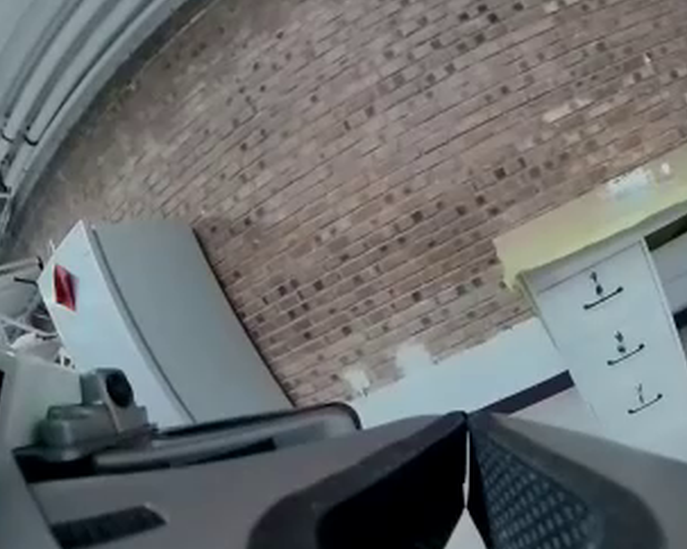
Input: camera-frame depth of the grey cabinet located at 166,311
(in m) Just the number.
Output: 1.465
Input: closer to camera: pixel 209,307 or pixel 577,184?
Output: pixel 577,184
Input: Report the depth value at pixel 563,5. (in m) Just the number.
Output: 0.951
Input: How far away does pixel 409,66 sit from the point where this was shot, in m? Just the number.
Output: 1.251
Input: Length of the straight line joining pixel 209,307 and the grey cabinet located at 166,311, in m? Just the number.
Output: 0.230
